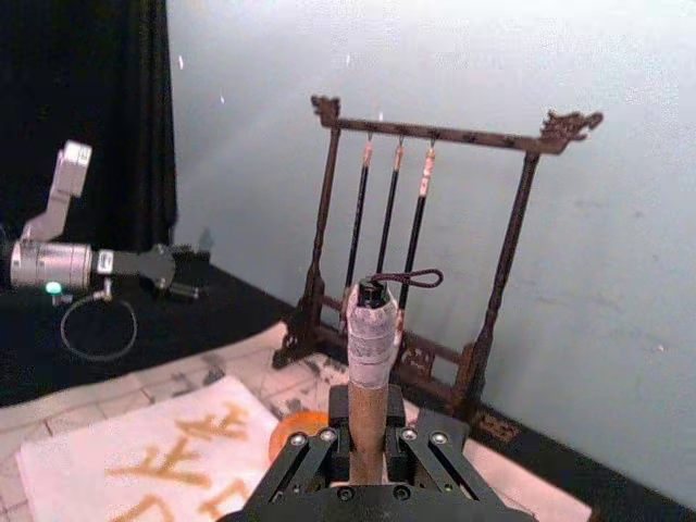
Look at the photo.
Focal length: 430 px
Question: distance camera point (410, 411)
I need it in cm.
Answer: 53.9 cm

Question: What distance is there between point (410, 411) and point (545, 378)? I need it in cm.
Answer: 17.3 cm

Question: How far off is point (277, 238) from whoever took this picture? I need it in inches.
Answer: 33.5 in

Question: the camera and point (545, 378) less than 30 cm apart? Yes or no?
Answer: no

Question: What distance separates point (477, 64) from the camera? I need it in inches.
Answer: 21.4 in

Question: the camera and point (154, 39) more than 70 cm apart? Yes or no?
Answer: yes

